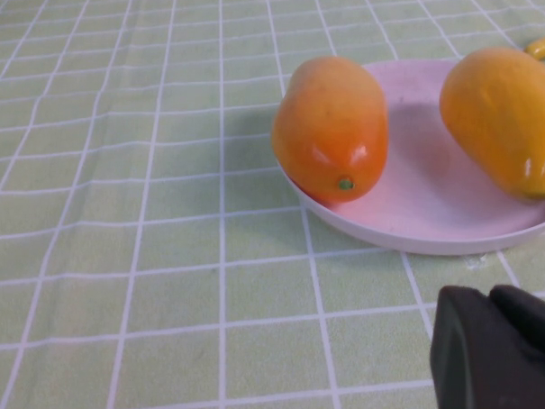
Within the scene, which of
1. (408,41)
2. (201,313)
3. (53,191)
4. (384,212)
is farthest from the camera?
(408,41)

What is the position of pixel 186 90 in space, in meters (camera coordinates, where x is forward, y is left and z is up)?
(0.437, 0.069, 0.091)

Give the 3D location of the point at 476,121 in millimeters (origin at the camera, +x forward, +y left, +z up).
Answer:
(303, -113, 46)

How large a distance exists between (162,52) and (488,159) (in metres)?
0.31

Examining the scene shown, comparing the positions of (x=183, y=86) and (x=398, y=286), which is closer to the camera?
(x=398, y=286)

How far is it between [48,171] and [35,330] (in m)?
0.13

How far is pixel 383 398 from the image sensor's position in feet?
0.75

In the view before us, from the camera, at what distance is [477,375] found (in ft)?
0.25

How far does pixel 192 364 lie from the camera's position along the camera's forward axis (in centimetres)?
24.9

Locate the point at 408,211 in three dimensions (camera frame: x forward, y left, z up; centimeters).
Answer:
(31.0, -7.7, -0.4)

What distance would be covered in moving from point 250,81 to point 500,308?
36.6 centimetres

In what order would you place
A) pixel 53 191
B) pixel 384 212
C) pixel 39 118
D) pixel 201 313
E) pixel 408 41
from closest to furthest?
pixel 201 313 → pixel 384 212 → pixel 53 191 → pixel 39 118 → pixel 408 41

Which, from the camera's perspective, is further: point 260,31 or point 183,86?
point 260,31

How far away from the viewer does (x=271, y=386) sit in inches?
9.35

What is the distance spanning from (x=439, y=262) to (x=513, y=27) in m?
0.29

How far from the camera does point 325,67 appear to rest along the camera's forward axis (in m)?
0.33

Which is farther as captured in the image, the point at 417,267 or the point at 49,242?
the point at 49,242

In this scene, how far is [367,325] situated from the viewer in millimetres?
257

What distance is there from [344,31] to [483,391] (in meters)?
0.46

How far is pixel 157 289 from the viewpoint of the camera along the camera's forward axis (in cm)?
28.3

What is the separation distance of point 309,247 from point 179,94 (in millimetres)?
199

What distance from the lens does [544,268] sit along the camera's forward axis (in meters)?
0.28

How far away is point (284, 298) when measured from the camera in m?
0.27
